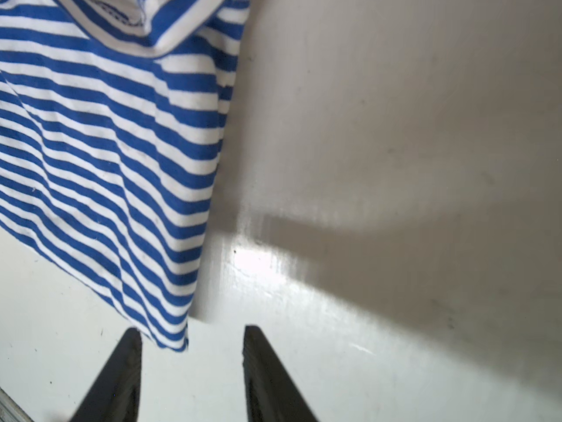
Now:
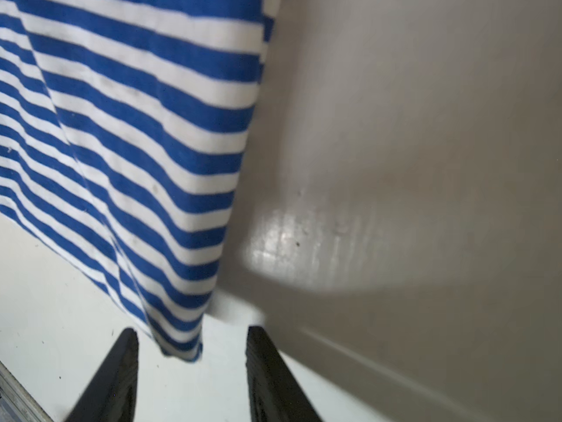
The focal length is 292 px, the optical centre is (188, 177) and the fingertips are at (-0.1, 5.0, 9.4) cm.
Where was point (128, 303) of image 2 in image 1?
[131, 311]
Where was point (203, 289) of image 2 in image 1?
[189, 291]
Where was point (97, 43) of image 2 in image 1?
[117, 119]
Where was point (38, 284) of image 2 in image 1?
[34, 295]
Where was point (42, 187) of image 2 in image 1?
[62, 220]
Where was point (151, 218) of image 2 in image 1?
[154, 241]
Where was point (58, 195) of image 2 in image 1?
[74, 227]
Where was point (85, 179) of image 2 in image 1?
[98, 214]
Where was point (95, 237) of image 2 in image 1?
[104, 260]
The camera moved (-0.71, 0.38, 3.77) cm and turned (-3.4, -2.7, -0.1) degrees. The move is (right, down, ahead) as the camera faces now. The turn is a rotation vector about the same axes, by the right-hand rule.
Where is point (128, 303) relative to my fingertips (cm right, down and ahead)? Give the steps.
In image 1: (131, 311)
Lens distortion: small, but non-square pixels can throw off triangulation
Estimated depth ≈ 11.9 cm
Right of the camera ≈ -2.4 cm
Down from the camera ≈ 4.8 cm
From the fingertips = (right, down, depth) - fingertips = (-2.4, 4.8, 11.9) - (-0.1, 5.0, 9.4) = (-2.3, -0.2, 2.5) cm
Between the fingers? no
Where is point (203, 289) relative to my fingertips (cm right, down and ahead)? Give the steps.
In image 1: (189, 291)
Lens distortion: small, but non-square pixels can throw off triangulation
Estimated depth ≈ 9.1 cm
Right of the camera ≈ 0.5 cm
Down from the camera ≈ 3.3 cm
From the fingertips = (right, down, depth) - fingertips = (0.5, 3.3, 9.1) - (-0.1, 5.0, 9.4) = (0.6, -1.7, -0.3) cm
Between the fingers? maybe
